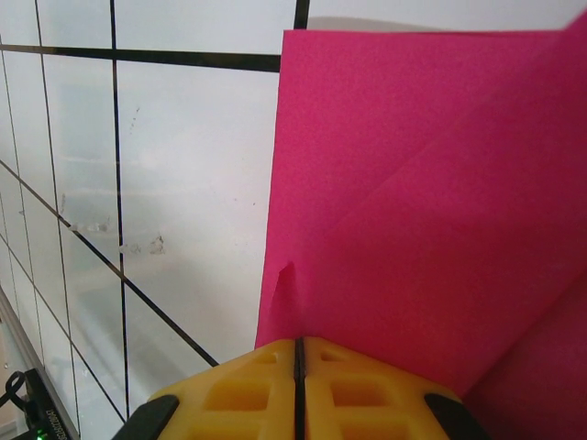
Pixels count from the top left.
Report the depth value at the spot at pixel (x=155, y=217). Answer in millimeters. 142 millimeters
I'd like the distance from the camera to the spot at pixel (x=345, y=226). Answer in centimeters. 7.7 centimeters
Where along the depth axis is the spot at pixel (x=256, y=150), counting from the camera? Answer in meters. 0.096 meters
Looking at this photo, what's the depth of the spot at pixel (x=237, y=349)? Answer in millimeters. 118 millimeters
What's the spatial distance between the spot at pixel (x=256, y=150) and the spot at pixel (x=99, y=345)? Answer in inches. 7.6 inches
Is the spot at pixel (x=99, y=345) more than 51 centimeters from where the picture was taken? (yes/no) no
